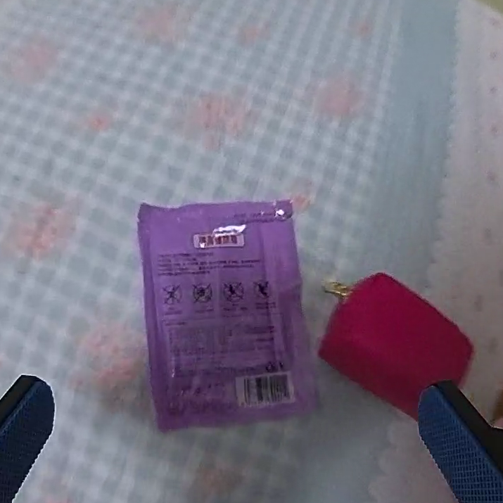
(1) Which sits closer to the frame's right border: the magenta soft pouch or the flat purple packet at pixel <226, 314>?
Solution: the magenta soft pouch
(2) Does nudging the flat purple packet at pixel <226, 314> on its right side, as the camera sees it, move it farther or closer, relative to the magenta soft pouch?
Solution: farther
